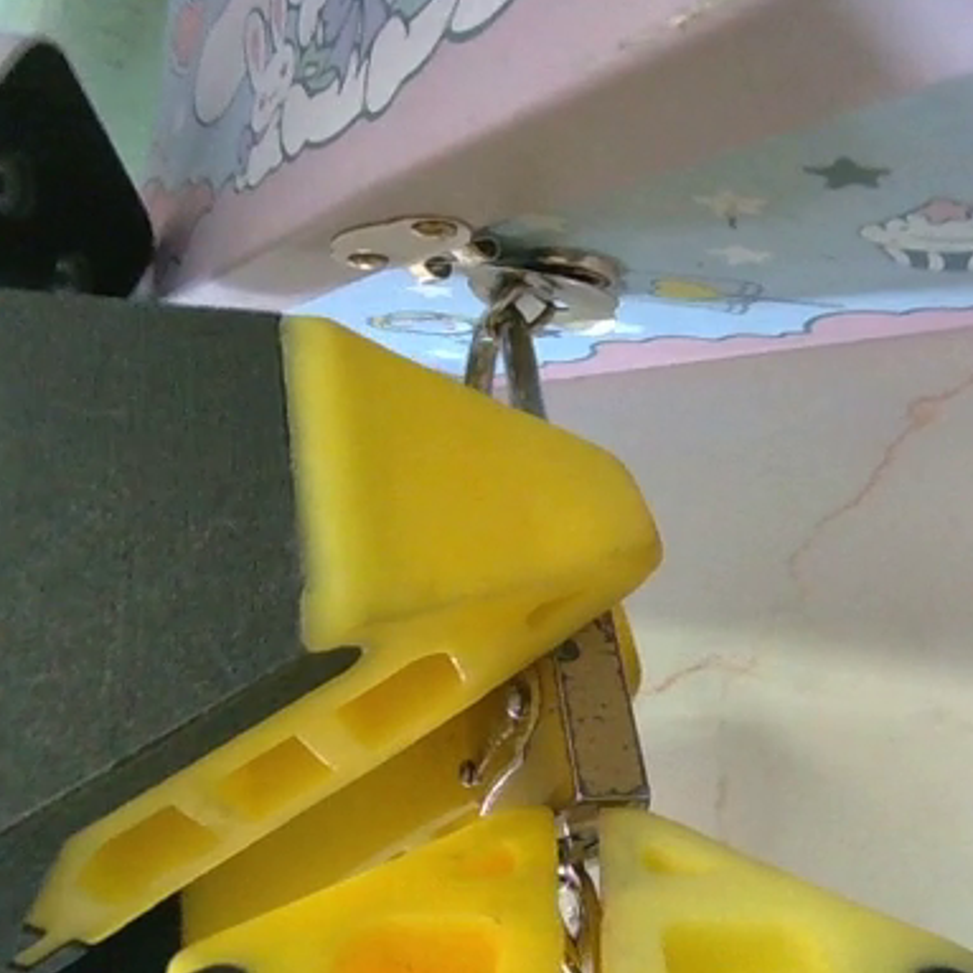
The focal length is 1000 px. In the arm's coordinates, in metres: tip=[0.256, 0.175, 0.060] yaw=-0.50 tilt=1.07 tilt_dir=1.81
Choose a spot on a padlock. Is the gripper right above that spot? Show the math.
Padlock: at (598, 710)
Going straight down, the gripper lands at: (583, 857)
Offset right in the picture ≈ 0.004 m
Offset up in the picture ≈ 0.014 m
Picture right, in the arm's axes = (cos(yaw), sin(yaw)) = (cos(-0.50), sin(-0.50)) = (0.878, -0.479)
Picture up, in the arm's axes = (-sin(yaw), cos(yaw)) = (0.479, 0.878)
Move = offset right × picture right + offset up × picture up = 0.004 × (0.878, -0.479) + 0.014 × (0.479, 0.878) = (0.010, 0.010) m
Target = tip + move = (0.256, 0.175) + (0.010, 0.010) = (0.266, 0.185) m
Distance to move = √(0.010² + 0.010²) = 0.014 m
Lined up (within 0.02 m)? 0.014 < 0.02, so yes
